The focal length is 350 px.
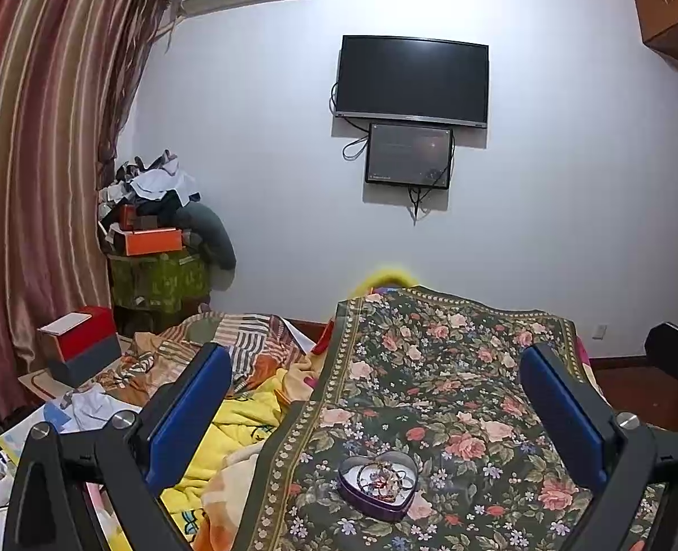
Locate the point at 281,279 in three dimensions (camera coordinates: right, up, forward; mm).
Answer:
(-305, -24, 1845)

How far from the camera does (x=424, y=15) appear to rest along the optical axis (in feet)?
4.483

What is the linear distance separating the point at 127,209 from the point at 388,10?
1.648 meters

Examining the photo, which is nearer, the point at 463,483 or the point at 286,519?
the point at 286,519

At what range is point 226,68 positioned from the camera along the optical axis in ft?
5.325

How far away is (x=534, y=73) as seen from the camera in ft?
4.360

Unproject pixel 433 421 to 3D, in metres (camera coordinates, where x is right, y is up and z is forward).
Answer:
(0.141, -0.229, 0.491)

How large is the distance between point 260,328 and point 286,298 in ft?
2.198

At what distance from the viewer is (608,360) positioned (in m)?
1.590

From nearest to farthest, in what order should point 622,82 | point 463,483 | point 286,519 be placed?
point 286,519
point 463,483
point 622,82

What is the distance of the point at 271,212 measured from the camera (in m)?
1.763

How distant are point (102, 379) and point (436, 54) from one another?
1813 mm

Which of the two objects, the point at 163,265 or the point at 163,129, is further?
the point at 163,129

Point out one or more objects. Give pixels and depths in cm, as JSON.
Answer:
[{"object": "TV", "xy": [412, 78], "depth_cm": 140.8}, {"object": "cluttered stand", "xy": [160, 245], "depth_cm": 142.8}, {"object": "purple heart-shaped box", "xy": [378, 487], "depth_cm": 36.5}, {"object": "dark floral cloth", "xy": [460, 392], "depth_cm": 61.7}]

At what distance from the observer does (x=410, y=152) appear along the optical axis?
1.492m

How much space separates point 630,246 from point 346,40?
1.888 m

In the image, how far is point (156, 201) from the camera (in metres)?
1.451

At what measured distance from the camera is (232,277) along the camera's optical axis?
1.899m
